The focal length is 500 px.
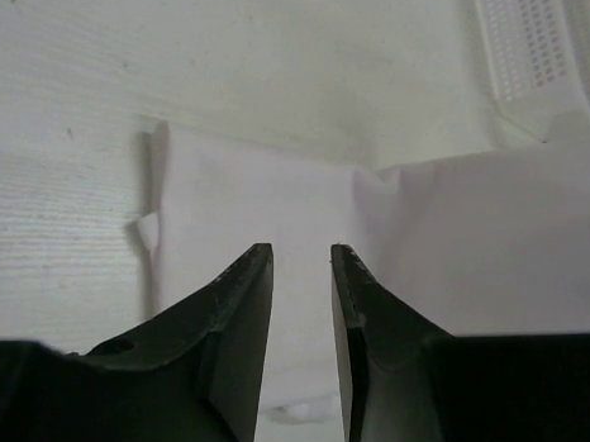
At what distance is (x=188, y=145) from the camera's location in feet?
0.893

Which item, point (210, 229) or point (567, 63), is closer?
point (210, 229)

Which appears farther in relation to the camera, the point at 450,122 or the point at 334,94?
the point at 450,122

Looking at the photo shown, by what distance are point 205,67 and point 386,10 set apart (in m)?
0.251

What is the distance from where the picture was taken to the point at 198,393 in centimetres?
6.8

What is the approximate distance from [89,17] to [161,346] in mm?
225

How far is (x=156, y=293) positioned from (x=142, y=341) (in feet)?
0.559

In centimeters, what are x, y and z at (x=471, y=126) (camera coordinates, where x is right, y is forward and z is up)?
(20.2, 55.1, 10.8)

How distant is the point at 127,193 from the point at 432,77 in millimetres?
371

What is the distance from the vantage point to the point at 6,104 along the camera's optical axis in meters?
0.213

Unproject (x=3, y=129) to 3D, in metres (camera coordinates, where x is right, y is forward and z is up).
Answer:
(-0.123, 0.209, 0.038)

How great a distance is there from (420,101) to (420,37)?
0.083 m

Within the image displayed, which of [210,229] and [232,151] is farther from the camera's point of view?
[232,151]

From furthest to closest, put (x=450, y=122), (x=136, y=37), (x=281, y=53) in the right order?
1. (x=450, y=122)
2. (x=281, y=53)
3. (x=136, y=37)

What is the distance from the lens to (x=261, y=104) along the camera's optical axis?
0.320 meters

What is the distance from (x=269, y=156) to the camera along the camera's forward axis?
31.4 centimetres

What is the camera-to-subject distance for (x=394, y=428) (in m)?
0.055

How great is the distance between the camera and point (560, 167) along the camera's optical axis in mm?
281

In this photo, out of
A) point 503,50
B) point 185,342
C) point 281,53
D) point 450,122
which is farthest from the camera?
point 503,50

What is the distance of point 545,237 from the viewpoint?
0.905ft

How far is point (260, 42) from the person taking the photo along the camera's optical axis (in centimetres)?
33.1

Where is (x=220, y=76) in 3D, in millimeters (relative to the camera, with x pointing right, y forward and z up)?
(-45, 300, 88)

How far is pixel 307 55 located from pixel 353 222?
129mm
